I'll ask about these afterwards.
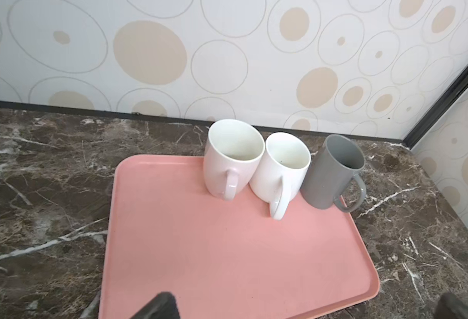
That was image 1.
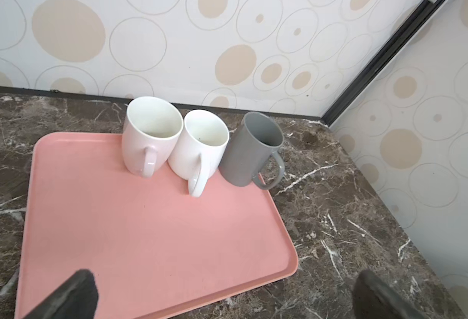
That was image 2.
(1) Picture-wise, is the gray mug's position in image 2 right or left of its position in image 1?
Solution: left
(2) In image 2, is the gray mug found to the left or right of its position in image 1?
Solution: left
